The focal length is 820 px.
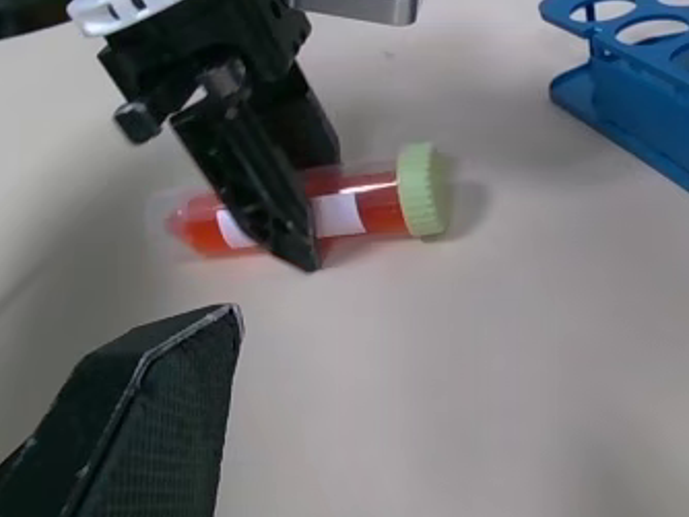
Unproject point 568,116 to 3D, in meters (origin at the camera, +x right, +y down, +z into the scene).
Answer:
(0.098, -0.062, 0.348)

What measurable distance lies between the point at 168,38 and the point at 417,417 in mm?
139

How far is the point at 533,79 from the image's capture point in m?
0.39

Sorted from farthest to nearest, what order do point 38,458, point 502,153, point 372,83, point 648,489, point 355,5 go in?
1. point 372,83
2. point 502,153
3. point 355,5
4. point 648,489
5. point 38,458

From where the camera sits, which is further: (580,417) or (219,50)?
(219,50)

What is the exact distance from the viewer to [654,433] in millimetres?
197

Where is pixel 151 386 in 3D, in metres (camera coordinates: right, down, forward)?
(-0.017, 0.012, 0.076)

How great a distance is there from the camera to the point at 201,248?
0.32 m

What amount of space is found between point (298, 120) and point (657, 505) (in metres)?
0.20

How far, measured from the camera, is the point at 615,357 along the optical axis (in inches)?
8.80

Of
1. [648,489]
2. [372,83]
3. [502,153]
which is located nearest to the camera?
[648,489]

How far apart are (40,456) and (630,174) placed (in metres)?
0.27

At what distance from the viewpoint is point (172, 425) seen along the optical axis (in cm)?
7.9

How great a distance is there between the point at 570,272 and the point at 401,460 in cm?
9.0

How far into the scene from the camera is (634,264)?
25.5 centimetres

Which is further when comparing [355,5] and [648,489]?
[355,5]

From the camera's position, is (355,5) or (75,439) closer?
(75,439)

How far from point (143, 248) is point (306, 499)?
0.560 feet

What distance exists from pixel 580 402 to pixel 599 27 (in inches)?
6.35

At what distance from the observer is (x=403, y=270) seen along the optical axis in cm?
28.6

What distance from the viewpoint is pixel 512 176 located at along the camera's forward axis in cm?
32.1

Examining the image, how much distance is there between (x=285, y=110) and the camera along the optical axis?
12.44 inches

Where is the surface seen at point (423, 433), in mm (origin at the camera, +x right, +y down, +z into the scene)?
(22, 48, 219)
